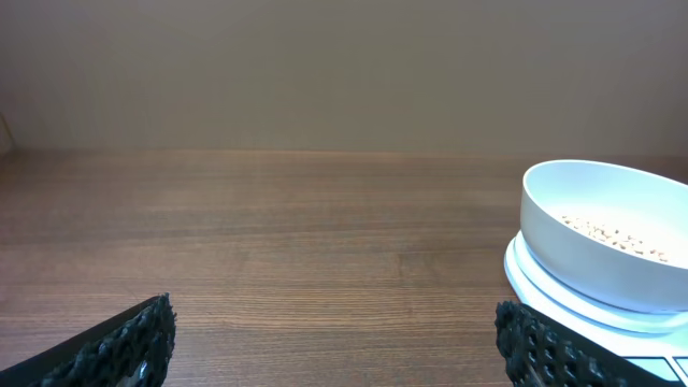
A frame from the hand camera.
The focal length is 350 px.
**From the camera's point of view, how much farther is the spot at pixel (275,216) than the spot at pixel (331,346), in metres? Format: JSON**
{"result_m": 0.155}

**I want to know how far the spot at pixel (44,102) is from the camera. Give it in metres. Format: JSON**
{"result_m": 0.558}

**checking depth order, the spot at pixel (610,267) or the spot at pixel (275,31) nearer the camera? Format: JSON**
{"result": "spot at pixel (610,267)"}

**Estimate the distance from the camera to the spot at pixel (80,272). Give it in metres. Format: JSON**
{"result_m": 0.338}

**depth of the spot at pixel (396,43)
Give it in metres. Format: JSON**
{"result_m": 0.532}

